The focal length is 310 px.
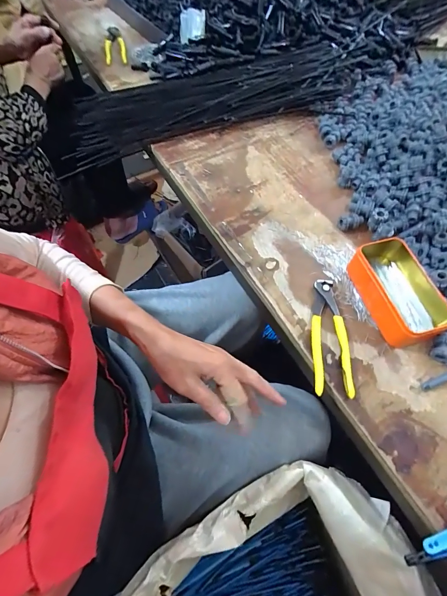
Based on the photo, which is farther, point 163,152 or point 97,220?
point 97,220

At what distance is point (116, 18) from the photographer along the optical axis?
85.3 centimetres

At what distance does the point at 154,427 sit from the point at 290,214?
0.421 meters

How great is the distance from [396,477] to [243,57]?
85.4 centimetres

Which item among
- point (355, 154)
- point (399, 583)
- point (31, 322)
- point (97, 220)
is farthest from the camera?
point (97, 220)

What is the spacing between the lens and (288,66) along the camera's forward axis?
66.9cm

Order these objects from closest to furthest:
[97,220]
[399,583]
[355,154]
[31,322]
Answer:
[31,322] < [399,583] < [355,154] < [97,220]

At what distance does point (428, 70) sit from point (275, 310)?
74.8 cm

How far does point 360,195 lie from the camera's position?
532 mm

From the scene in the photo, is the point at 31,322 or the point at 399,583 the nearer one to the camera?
the point at 31,322

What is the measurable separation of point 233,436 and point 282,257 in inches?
10.82

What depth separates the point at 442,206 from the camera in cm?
47.1

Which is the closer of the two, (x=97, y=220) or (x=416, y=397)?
(x=416, y=397)

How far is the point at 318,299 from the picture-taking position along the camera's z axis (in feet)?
1.499

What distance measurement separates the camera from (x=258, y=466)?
1.361 feet

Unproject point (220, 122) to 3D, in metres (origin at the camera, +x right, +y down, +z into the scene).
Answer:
(-0.006, -0.357, 0.628)

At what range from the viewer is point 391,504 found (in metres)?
0.390

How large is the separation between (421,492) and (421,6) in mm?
1160

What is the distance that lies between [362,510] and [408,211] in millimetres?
433

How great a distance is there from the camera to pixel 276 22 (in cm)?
73.6

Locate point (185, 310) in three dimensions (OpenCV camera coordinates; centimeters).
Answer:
(-6.4, 2.0, 51.9)

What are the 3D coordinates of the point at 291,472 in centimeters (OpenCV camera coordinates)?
(8.6, 22.0, 39.0)

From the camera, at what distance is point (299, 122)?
2.145 feet
